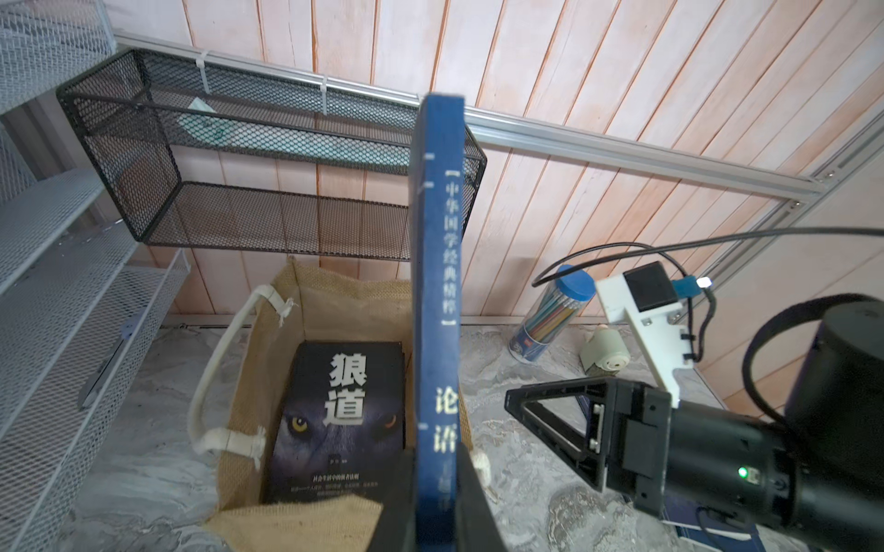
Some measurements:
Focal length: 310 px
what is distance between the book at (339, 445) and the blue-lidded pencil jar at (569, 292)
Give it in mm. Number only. 384
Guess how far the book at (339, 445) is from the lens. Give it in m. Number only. 0.358
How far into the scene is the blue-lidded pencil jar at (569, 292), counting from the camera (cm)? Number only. 48.8
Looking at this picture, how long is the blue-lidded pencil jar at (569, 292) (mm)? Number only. 206
